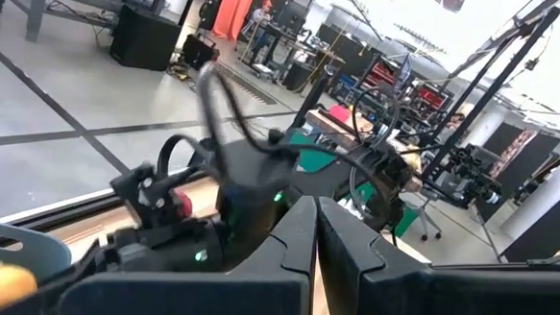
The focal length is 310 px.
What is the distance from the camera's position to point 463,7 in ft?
13.898

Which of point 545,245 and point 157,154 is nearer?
point 157,154

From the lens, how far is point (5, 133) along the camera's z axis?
5.758 feet

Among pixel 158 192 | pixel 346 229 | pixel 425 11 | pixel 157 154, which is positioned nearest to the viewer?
pixel 346 229

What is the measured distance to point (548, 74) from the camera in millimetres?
3686

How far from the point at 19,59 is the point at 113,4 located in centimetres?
118.3

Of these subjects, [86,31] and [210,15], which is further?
[210,15]

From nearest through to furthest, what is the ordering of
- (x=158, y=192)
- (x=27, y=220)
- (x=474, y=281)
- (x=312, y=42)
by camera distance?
(x=474, y=281) < (x=158, y=192) < (x=27, y=220) < (x=312, y=42)

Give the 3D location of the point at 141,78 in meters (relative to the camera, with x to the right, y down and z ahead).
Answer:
(-1.479, -0.849, 3.371)

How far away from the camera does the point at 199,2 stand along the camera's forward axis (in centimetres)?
415.3

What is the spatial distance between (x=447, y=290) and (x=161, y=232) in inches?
9.62

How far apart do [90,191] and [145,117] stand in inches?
45.42

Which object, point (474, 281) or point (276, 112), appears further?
point (276, 112)

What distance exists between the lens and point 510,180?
3.944 metres

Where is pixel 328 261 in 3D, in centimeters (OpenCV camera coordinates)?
(1.3, 2.8, 8.4)

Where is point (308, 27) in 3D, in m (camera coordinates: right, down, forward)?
(0.482, -2.156, 5.135)

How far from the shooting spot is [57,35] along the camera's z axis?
125.76 inches

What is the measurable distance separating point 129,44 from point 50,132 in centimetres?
170.7

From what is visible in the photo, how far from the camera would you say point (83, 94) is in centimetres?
250.4

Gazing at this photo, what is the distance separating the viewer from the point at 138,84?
10.471 ft

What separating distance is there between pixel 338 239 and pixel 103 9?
4032 mm

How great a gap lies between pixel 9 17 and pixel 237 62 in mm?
2961

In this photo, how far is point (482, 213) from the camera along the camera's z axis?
14.394ft
